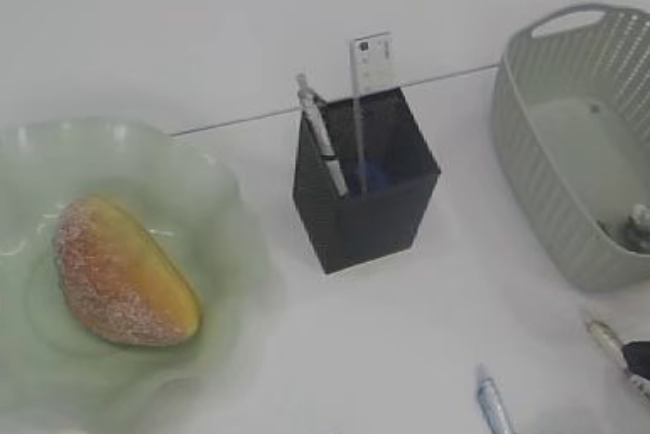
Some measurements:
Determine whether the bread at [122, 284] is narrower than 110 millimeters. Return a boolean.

true

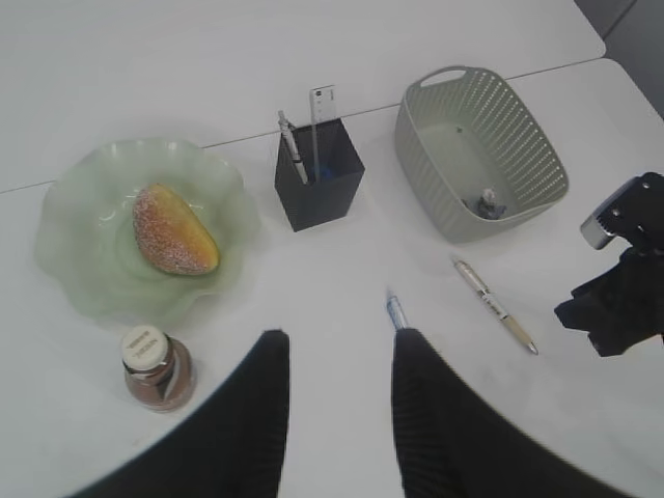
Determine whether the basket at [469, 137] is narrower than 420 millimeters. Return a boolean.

true

